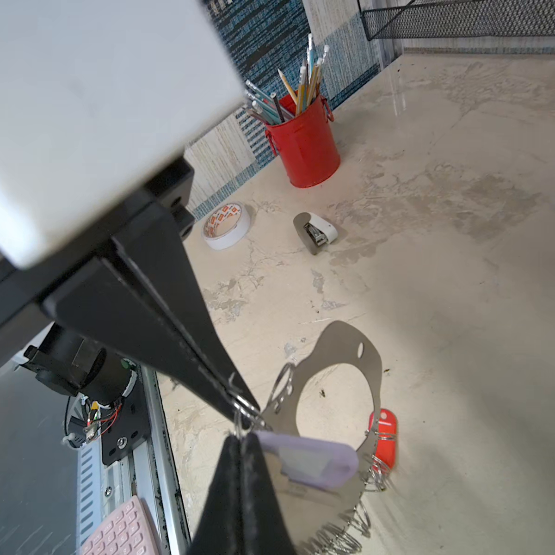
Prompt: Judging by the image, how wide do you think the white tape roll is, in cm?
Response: 8.8

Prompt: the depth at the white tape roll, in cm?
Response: 55.0

